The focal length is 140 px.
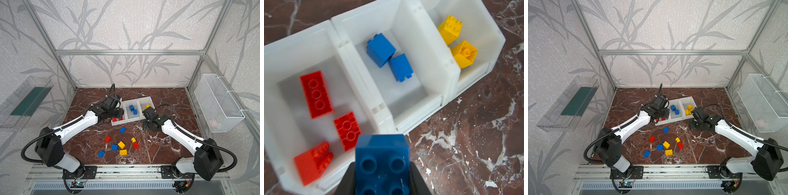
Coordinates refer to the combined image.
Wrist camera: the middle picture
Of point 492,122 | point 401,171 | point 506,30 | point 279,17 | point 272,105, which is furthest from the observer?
point 506,30

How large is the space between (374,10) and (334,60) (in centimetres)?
10.6

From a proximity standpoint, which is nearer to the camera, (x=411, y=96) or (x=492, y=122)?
(x=411, y=96)

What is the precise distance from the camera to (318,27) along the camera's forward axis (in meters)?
0.165

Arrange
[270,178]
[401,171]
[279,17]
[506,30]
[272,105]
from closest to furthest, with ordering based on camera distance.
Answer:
[401,171] < [272,105] < [270,178] < [279,17] < [506,30]

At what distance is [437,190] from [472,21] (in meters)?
0.292

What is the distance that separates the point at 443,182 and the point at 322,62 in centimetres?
29.4

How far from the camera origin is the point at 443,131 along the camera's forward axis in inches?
11.10

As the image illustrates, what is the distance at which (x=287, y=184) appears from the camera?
5.49 inches

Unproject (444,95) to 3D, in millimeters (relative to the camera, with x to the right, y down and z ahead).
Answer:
(82, -4, 236)

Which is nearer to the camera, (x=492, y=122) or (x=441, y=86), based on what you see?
(x=441, y=86)

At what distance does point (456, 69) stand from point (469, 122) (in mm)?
137

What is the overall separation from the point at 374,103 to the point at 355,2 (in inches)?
8.36

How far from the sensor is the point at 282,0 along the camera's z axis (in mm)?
230

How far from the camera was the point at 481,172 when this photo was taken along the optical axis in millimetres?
292

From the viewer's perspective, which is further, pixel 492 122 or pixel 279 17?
pixel 492 122

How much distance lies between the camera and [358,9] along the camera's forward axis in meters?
0.181

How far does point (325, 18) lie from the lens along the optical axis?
0.247m

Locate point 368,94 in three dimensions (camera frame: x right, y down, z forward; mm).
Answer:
(-32, -4, 172)

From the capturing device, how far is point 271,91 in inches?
7.23

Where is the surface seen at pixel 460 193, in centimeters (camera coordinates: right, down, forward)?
(11.9, 16.3, 27.4)

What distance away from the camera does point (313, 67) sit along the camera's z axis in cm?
22.8

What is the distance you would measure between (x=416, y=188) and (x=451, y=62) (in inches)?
7.03
